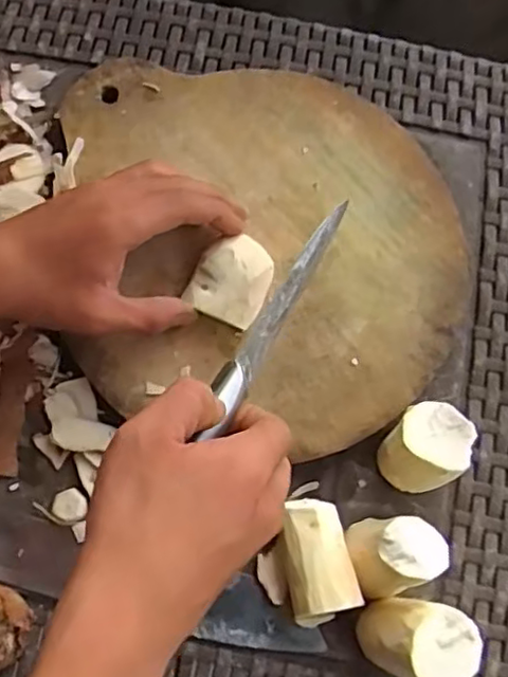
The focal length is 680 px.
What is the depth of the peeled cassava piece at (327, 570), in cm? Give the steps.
Opposite edges: (292, 500), (328, 621)
Real span: about 6.5 cm
Apparent span = sqrt((328 - 292)^2 + (621 - 500)^2) = 126 px
Distance = focal length * real span / apparent span = 680 * 6.5 / 126 = 35.1 cm
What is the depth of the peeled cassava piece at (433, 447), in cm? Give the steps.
Opposite edges: (378, 448), (473, 448)
Real span: about 5.0 cm
Apparent span = 473 - 378 = 95 px
Distance = focal length * real span / apparent span = 680 * 5.0 / 95 = 35.8 cm
